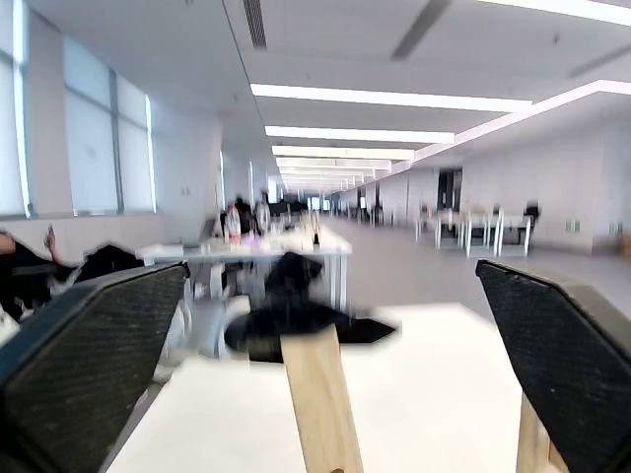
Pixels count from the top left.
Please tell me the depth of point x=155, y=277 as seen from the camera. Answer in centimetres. Roughly 8.1 centimetres.
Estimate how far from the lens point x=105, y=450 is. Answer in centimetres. I'd say 6.2 centimetres.
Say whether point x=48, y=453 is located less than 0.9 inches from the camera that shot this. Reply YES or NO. NO
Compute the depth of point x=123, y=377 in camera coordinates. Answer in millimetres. The depth is 68 millimetres.
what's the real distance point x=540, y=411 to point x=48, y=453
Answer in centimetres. The distance is about 9.8 centimetres.
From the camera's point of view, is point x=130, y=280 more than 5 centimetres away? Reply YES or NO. YES
